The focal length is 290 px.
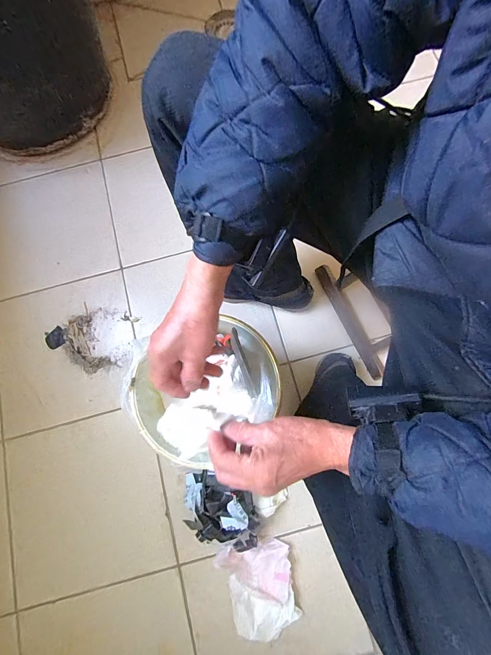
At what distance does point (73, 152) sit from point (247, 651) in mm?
1195

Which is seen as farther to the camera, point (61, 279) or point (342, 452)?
point (61, 279)

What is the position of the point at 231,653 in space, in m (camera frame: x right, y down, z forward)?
(-0.026, 0.597, 0.536)

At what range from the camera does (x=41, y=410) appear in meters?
0.649

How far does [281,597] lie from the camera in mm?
536

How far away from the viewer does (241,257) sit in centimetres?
29.1

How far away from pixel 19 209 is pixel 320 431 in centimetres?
93.6

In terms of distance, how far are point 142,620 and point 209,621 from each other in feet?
0.422

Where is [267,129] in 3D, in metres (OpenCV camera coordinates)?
(0.018, -0.162, 0.240)

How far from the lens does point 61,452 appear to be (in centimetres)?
63.9

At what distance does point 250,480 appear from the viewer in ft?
0.889

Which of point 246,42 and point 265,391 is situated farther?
point 265,391

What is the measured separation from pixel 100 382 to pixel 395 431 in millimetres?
613

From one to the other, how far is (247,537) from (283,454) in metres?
0.398

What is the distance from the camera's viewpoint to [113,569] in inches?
22.72

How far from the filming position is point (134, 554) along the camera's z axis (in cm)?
58.2

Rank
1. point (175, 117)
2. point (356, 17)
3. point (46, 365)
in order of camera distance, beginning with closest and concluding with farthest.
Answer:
point (356, 17), point (175, 117), point (46, 365)

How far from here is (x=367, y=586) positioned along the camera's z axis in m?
0.309

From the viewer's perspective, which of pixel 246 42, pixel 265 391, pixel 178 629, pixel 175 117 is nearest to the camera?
pixel 246 42

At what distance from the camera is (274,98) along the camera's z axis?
0.229 m

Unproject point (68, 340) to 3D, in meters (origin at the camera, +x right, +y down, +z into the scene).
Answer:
(-0.406, 0.030, 0.669)

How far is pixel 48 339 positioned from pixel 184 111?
62.0cm

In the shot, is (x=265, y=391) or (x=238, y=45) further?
(x=265, y=391)
